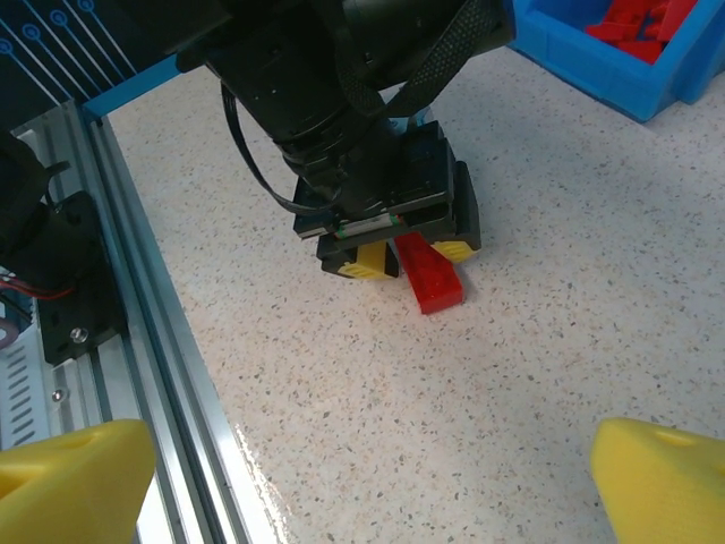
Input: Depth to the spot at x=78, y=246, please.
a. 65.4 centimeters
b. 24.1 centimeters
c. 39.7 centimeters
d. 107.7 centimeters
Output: c
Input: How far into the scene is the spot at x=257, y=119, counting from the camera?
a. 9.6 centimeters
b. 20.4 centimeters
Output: b
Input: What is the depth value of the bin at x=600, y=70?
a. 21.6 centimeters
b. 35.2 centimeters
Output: b
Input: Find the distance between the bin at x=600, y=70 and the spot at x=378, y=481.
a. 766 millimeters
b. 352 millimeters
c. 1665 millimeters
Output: b
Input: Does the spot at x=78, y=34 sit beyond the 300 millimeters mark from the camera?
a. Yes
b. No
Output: a
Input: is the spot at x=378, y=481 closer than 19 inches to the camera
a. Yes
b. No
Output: a
